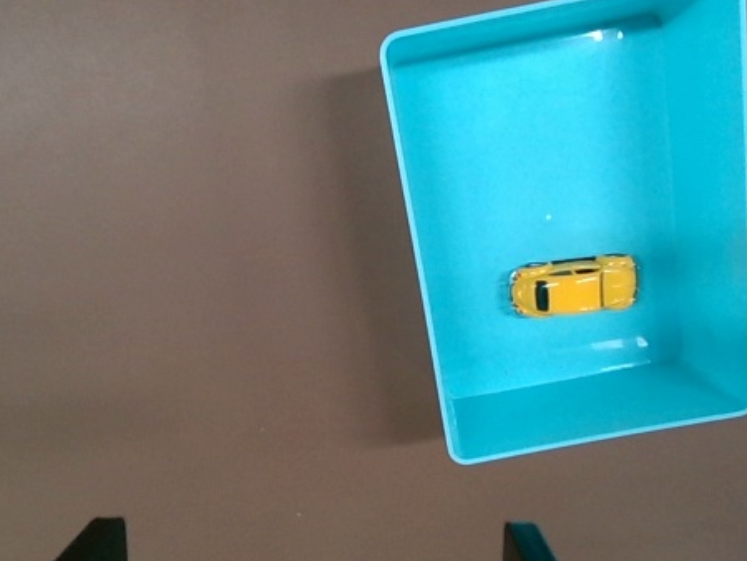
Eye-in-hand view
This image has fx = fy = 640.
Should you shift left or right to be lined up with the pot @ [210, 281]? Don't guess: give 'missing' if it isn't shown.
missing
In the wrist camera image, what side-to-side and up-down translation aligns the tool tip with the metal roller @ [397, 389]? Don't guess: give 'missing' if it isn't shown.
missing
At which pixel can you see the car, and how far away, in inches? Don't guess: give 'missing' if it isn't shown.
[573, 286], 21.2 in
